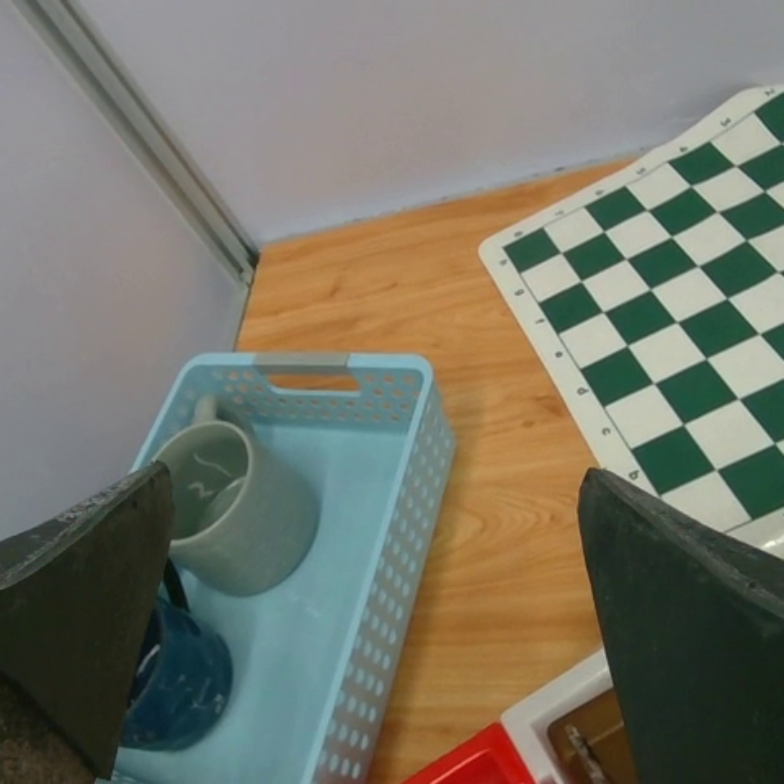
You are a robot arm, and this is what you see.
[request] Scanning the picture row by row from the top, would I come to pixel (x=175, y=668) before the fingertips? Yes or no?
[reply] No.
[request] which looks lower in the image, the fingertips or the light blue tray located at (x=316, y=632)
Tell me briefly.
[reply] In the image, the light blue tray located at (x=316, y=632) appears lower than the fingertips.
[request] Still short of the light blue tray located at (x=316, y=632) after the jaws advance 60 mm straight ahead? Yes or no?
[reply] yes
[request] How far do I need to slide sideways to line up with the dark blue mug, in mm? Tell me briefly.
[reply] Around 117 mm to the left.
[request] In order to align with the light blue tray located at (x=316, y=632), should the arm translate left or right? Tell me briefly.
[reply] From what I can see, left.
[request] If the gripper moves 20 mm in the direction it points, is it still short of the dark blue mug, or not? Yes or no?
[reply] yes
